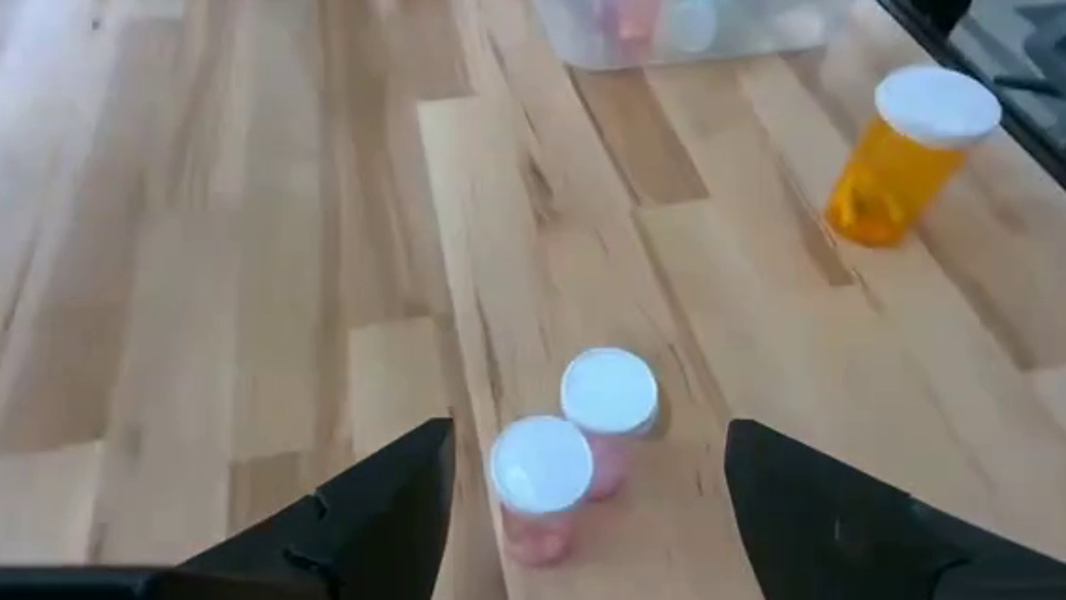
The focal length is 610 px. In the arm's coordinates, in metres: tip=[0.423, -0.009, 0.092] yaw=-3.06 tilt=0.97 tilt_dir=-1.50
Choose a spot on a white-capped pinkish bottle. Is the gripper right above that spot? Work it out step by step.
White-capped pinkish bottle: at (540, 459)
Going straight down, the gripper lands at: (576, 597)
Error right in the picture: about -0.011 m
Error up in the picture: about 0.022 m
Picture right, in the arm's axes = (cos(yaw), sin(yaw)) = (cos(-3.06), sin(-3.06)) = (-0.997, -0.082)
Picture up, in the arm's axes = (-sin(yaw), cos(yaw)) = (0.082, -0.997)
Move = error right * picture right + error up * picture up = -0.011 * (-0.997, -0.082) + 0.022 * (0.082, -0.997) = (0.013, -0.021) m
Target = tip + move = (0.423, -0.009) + (0.013, -0.021) = (0.436, -0.030) m
Distance to move = sqrt(0.013^2 + (-0.021)^2) = 0.025 m
Lined up (within 0.02 m)? 0.025 >= 0.02, so no
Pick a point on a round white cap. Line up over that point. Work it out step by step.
Round white cap: at (608, 384)
Going straight down, the gripper lands at: (576, 597)
Error right in the picture: about 0.010 m
Error up in the picture: about 0.055 m
Picture right, in the arm's axes = (cos(yaw), sin(yaw)) = (cos(-3.06), sin(-3.06)) = (-0.997, -0.082)
Picture up, in the arm's axes = (-sin(yaw), cos(yaw)) = (0.082, -0.997)
Move = error right * picture right + error up * picture up = 0.010 * (-0.997, -0.082) + 0.055 * (0.082, -0.997) = (-0.005, -0.056) m
Target = tip + move = (0.423, -0.009) + (-0.005, -0.056) = (0.418, -0.065) m
Distance to move = sqrt((-0.005)^2 + (-0.056)^2) = 0.056 m
Lined up to begin with (within 0.02 m)? 0.056 >= 0.02, so no
